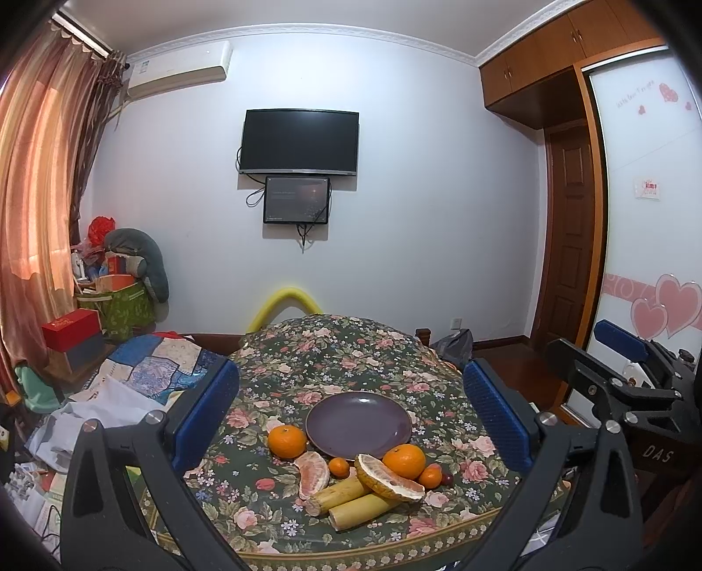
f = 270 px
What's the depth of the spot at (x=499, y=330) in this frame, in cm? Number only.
213
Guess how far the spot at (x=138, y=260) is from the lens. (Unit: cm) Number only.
130
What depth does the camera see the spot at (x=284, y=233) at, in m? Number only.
1.64
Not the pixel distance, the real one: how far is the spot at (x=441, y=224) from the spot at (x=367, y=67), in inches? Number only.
50
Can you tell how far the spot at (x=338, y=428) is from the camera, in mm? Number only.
452
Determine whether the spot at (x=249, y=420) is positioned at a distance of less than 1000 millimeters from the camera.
Yes
